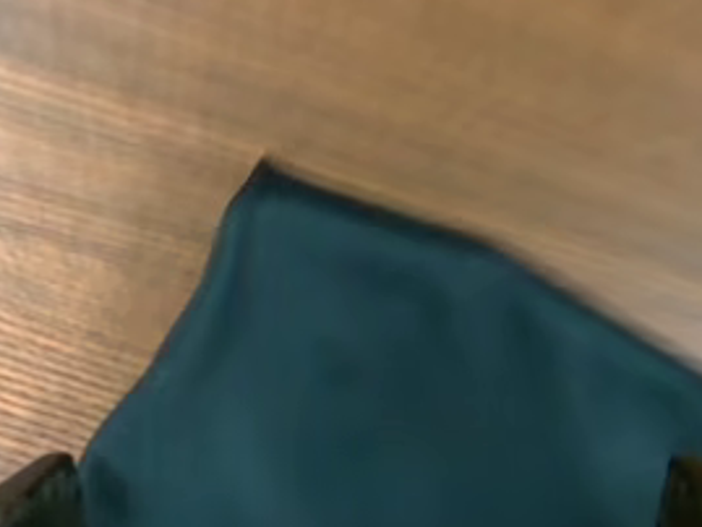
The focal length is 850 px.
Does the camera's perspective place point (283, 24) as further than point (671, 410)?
No

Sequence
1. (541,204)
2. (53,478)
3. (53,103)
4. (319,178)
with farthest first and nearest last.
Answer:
(541,204), (319,178), (53,103), (53,478)

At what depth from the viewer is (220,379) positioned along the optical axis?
0.210 metres

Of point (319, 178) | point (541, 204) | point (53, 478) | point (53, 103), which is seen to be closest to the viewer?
point (53, 478)

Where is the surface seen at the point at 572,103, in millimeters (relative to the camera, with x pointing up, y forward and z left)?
(49, 252, -67)

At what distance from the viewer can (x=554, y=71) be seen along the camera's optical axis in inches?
9.88

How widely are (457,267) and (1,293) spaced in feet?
0.379

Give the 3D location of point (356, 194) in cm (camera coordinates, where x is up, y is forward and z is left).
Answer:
(1.9, 22.6, -0.2)

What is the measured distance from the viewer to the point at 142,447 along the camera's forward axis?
0.664 ft

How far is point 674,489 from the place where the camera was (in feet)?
0.303

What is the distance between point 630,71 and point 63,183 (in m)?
0.171

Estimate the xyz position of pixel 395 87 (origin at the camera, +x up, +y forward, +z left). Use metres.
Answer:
(0.049, 0.233, -0.012)

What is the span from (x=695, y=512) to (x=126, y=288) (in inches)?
5.88

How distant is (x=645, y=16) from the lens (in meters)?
0.265

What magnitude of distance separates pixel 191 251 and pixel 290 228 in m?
0.026

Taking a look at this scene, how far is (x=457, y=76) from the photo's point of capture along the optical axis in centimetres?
24.0

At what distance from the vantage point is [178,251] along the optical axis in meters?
0.210

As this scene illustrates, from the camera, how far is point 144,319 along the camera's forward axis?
8.09 inches

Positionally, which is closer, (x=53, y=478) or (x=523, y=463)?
(x=53, y=478)

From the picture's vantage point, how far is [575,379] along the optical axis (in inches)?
9.51

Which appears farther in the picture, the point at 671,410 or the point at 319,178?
the point at 671,410

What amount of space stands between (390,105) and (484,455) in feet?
0.323

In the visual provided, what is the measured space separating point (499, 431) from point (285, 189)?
8.8 centimetres
